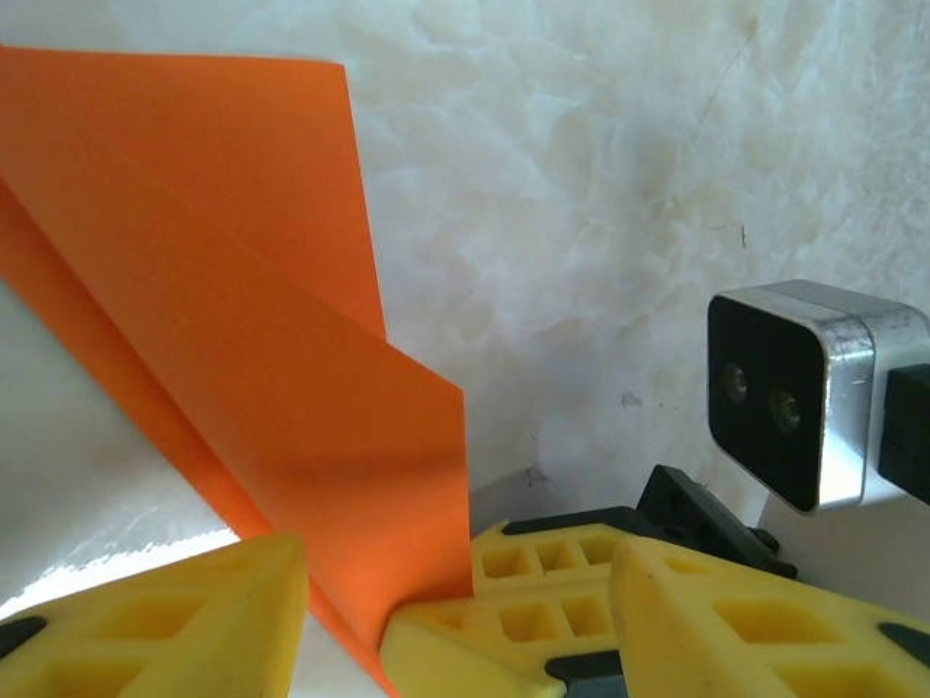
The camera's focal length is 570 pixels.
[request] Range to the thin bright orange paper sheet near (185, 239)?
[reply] It's 9.1 cm away.
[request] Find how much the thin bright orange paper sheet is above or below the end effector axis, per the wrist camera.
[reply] Nudge it 4.8 cm up.
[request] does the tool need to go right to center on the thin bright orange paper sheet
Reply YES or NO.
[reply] NO
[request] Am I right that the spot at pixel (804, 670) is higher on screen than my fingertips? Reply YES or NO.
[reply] NO.
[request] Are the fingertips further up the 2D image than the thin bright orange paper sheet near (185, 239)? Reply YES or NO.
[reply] NO.
